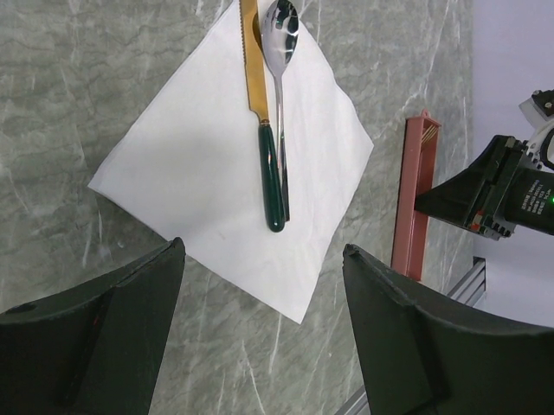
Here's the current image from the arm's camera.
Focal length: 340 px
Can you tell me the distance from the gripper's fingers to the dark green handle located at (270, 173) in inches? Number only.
4.7

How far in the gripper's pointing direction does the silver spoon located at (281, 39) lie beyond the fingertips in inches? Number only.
6.8

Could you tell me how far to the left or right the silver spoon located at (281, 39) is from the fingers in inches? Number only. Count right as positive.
+0.3

